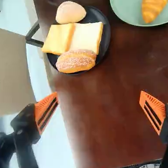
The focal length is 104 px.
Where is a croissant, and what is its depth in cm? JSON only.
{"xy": [156, 0], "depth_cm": 27.4}
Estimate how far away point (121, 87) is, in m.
0.307
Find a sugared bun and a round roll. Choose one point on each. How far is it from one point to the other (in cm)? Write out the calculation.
Sugared bun: at (76, 62), depth ~ 28.7 cm
Round roll: at (71, 13), depth ~ 34.9 cm
Difference across the image ~ 17.6 cm
Depth difference = 34.9 - 28.7 = 6.2 cm
Straight-line distance = sqrt(difference across the image**2 + depth difference**2) = sqrt(17.6**2 + 6.2**2) = 18.7 cm
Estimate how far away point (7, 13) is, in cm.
178.0
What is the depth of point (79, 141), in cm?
31.9
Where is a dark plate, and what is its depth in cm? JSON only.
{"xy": [106, 36], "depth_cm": 33.7}
